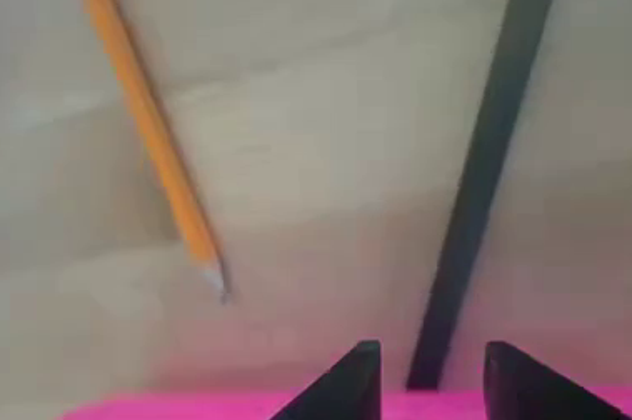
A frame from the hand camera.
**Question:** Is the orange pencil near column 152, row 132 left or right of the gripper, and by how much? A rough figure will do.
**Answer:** Left 8 centimeters.

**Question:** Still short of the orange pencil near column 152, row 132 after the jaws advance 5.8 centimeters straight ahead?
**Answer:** Yep.

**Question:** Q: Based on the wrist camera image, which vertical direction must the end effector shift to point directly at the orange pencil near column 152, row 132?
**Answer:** Up.

